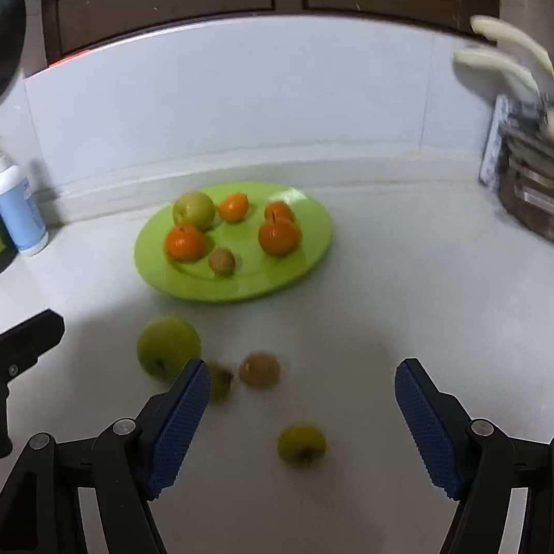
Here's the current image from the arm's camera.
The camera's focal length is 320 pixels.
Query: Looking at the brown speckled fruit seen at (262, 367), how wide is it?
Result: 2.9 cm
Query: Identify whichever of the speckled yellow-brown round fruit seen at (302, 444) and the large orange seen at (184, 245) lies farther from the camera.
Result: the large orange
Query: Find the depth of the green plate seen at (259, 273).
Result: 30.5 cm
